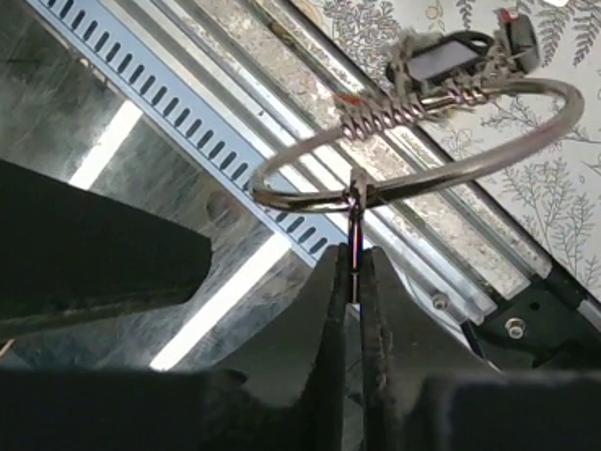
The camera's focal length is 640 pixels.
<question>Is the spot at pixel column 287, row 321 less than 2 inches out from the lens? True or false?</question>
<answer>false</answer>
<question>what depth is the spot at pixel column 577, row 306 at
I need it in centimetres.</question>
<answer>It's roughly 42.2 centimetres from the lens.</answer>
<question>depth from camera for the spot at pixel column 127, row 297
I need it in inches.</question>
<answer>Looks like 4.9 inches.</answer>
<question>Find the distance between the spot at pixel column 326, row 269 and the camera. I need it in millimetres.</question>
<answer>The camera is 121 millimetres from the spot at pixel column 326, row 269.</answer>
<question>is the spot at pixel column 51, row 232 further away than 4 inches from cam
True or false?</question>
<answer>true</answer>
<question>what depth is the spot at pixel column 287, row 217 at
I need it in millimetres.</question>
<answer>The spot at pixel column 287, row 217 sits about 463 millimetres away.</answer>
